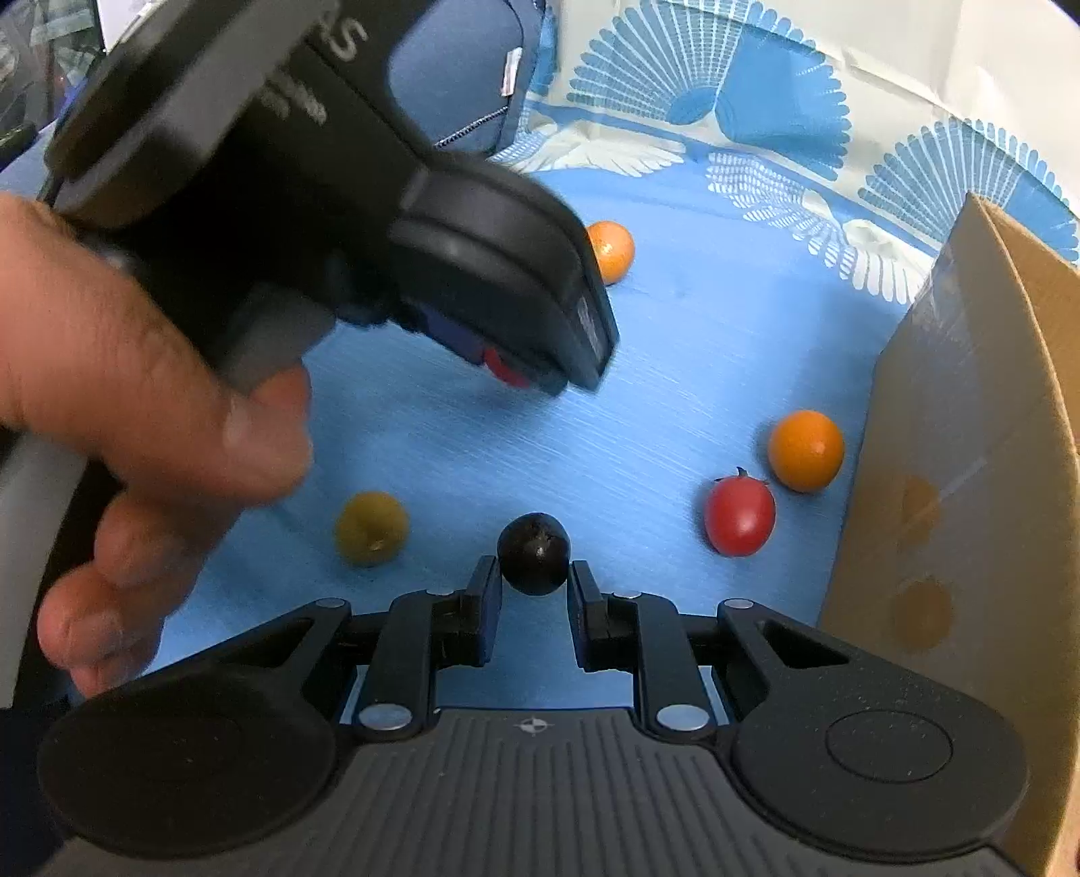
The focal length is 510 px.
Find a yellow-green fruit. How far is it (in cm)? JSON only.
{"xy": [372, 528], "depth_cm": 17.8}
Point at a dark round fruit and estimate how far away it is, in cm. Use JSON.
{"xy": [535, 552], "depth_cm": 13.8}
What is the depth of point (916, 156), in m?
0.30
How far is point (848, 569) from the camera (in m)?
0.18
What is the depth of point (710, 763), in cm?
4.7
